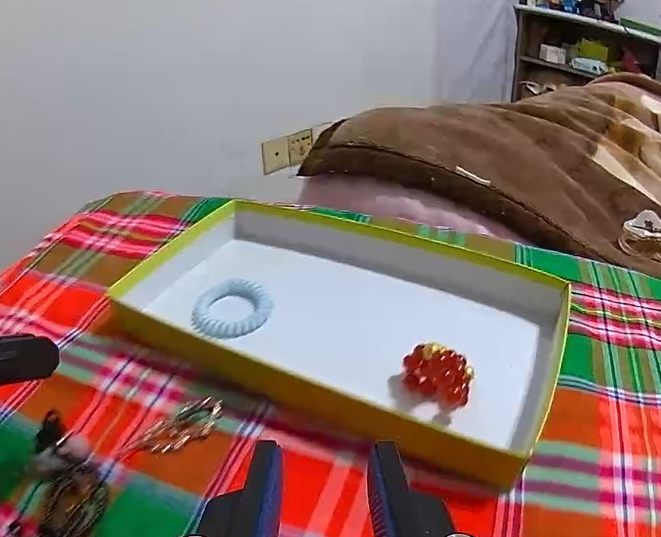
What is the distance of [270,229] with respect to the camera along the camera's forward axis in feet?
1.294

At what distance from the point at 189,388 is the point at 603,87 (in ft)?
4.045

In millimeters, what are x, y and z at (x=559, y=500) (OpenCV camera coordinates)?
(114, 109, 194)

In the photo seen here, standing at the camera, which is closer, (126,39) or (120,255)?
(120,255)

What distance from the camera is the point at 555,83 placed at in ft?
6.600

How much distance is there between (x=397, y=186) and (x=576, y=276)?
0.216 m

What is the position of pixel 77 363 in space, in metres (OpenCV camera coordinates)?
(-0.171, 0.059, 0.285)

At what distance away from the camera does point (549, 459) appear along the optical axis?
8.44 inches

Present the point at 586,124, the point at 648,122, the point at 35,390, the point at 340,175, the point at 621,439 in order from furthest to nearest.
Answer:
the point at 648,122, the point at 586,124, the point at 340,175, the point at 35,390, the point at 621,439

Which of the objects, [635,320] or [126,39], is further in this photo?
[126,39]

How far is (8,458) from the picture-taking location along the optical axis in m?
0.221

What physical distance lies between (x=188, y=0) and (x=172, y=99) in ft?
0.770

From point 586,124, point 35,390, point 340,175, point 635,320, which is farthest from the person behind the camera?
point 586,124

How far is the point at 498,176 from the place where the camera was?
1.574 feet

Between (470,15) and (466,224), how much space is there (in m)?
1.613

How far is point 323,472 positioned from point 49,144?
34.73 inches

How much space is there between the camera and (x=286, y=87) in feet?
3.964

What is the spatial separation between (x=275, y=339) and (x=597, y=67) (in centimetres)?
220.1

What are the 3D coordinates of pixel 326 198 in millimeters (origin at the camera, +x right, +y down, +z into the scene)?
(-5, -81, 549)

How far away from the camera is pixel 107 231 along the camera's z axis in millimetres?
436

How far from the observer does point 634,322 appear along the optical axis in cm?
30.0

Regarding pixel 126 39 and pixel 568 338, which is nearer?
pixel 568 338

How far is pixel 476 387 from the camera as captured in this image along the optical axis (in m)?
0.260
